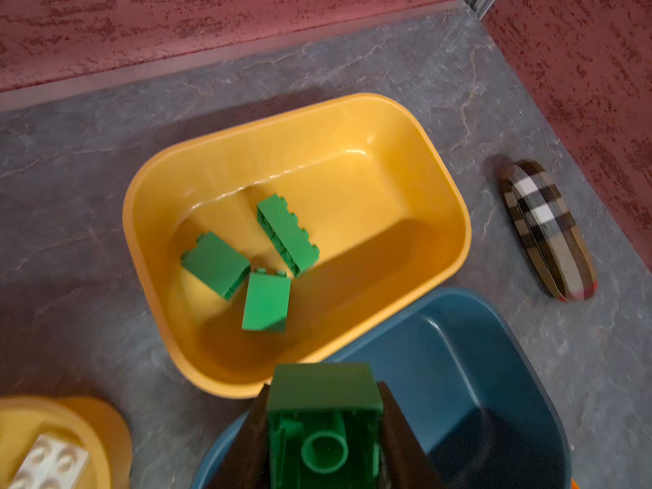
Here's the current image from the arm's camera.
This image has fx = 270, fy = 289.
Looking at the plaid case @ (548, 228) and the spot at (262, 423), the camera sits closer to the spot at (262, 423).
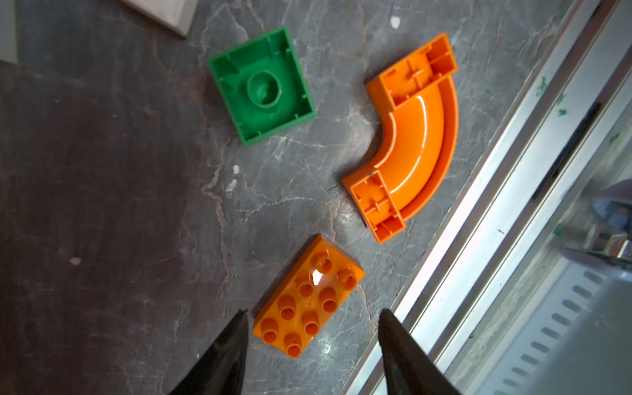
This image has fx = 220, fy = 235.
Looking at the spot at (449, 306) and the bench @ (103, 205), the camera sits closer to the bench @ (103, 205).
